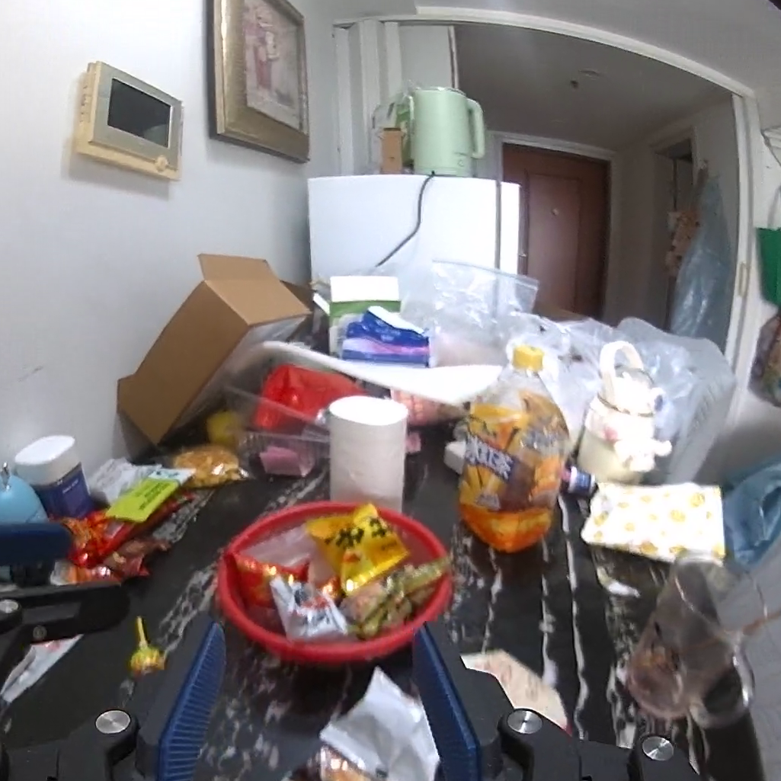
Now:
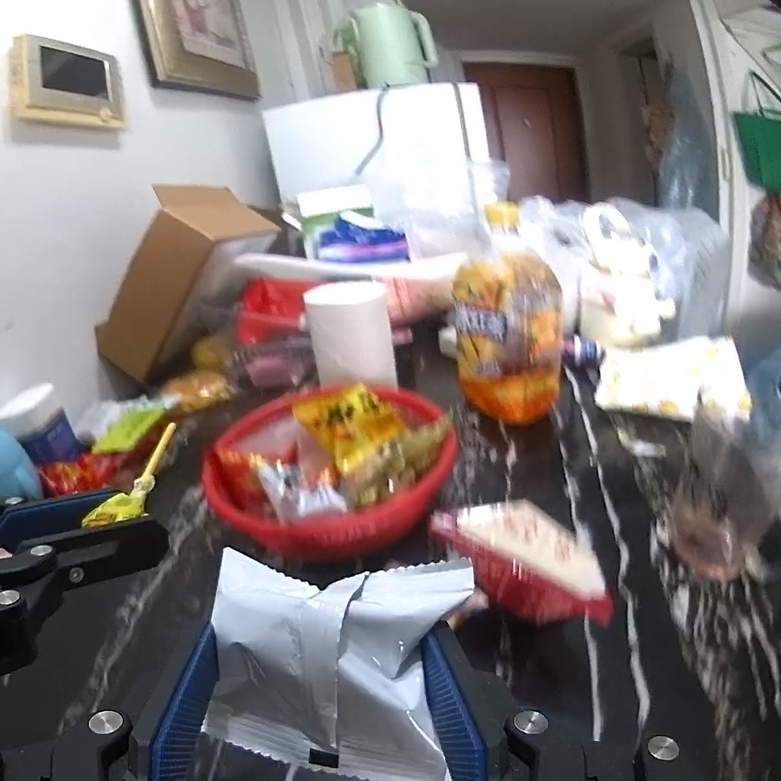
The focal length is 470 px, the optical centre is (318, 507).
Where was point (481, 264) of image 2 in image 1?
[499, 405]
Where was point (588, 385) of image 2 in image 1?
[577, 516]
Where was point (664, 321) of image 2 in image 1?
[659, 458]
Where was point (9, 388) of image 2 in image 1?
[31, 432]
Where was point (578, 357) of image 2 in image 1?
[572, 485]
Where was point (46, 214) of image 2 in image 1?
[89, 259]
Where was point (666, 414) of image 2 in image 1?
[645, 554]
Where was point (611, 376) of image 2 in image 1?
[600, 512]
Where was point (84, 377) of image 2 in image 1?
[102, 431]
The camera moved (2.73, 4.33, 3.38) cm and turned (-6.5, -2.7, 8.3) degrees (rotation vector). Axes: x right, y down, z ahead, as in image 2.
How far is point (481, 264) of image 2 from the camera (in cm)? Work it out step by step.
Match in image 1: (499, 405)
Lens distortion: too large to triangulate
Depth: about 34.2 cm
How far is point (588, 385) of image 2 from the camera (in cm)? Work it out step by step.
Match in image 1: (577, 516)
Lens distortion: too large to triangulate
Depth: about 44.3 cm
